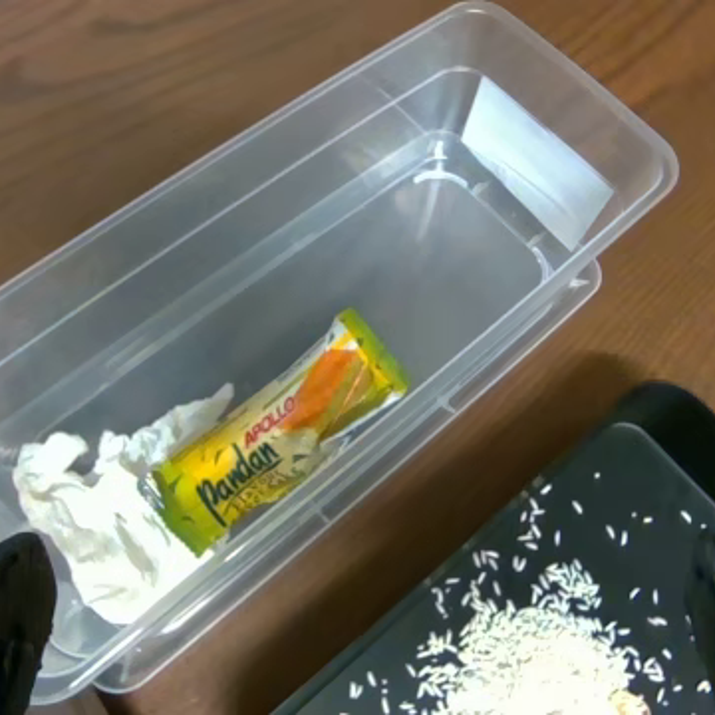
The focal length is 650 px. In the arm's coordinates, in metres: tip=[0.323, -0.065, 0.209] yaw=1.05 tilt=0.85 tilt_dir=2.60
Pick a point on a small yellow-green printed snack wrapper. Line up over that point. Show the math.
Small yellow-green printed snack wrapper: at (233, 473)
Spot straight below the gripper: (345, 628)
Error right in the picture ≈ -0.053 m
Error up in the picture ≈ 0.064 m
Picture right, in the arm's axes = (cos(yaw), sin(yaw)) = (cos(1.05), sin(1.05)) = (0.498, 0.867)
Picture up, in the arm's axes = (-sin(yaw), cos(yaw)) = (-0.867, 0.498)
Move = error right × picture right + error up × picture up = -0.053 × (0.498, 0.867) + 0.064 × (-0.867, 0.498) = (-0.082, -0.014) m
New position = tip + move = (0.323, -0.065) + (-0.082, -0.014) = (0.241, -0.079) m
Length of the move = √((-0.082)² + (-0.014)²) = 0.083 m
Lined up before moving (within 0.02 m)? 0.083 ≥ 0.02, so no
